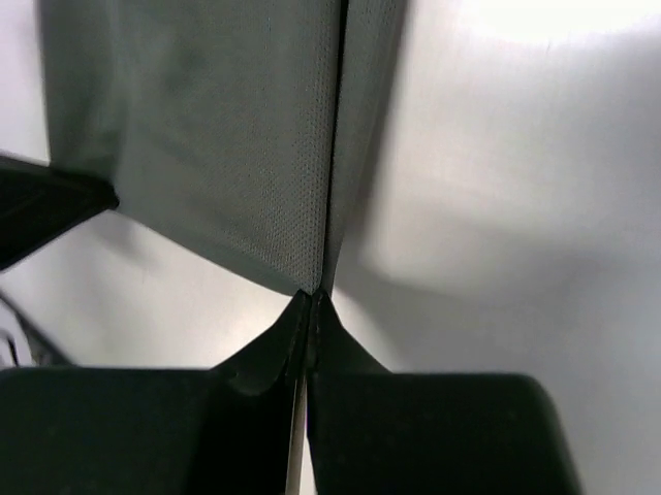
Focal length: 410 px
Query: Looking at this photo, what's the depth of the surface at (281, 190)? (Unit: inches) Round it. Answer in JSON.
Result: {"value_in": 6}
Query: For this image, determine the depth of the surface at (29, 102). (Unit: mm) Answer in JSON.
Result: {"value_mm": 297}
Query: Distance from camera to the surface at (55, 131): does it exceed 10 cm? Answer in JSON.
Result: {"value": true}
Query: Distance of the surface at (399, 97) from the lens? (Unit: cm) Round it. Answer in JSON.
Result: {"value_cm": 13}
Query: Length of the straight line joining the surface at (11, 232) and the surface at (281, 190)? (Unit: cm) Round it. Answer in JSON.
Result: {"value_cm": 16}
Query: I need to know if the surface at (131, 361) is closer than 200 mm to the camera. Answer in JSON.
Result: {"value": false}
